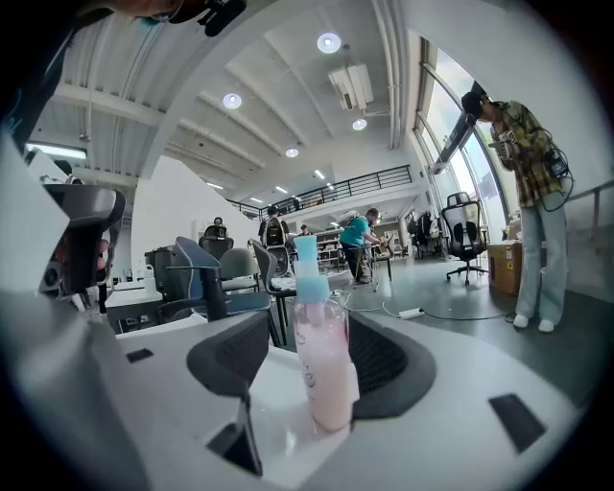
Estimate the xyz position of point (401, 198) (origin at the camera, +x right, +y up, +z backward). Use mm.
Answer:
(3643, 1683, -4859)

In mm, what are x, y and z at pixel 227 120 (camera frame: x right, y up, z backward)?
(-2876, 4487, -3961)

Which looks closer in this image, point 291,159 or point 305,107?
point 305,107

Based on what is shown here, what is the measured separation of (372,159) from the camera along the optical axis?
515.9cm

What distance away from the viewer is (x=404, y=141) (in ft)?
13.37

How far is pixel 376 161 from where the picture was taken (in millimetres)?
5106

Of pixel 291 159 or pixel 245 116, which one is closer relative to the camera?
pixel 245 116

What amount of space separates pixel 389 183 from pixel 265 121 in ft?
17.43

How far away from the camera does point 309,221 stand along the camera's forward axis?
21.879ft

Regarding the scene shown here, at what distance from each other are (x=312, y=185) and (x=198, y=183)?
4.83 metres

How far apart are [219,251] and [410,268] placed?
11.929ft

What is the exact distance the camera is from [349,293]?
1.97 m

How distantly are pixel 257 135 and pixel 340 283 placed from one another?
6.15 m

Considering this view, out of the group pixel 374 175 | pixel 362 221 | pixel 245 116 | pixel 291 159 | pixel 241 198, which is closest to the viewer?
pixel 362 221

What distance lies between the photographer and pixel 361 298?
66.41 inches

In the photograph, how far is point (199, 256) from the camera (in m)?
0.78

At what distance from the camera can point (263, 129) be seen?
480.4 centimetres
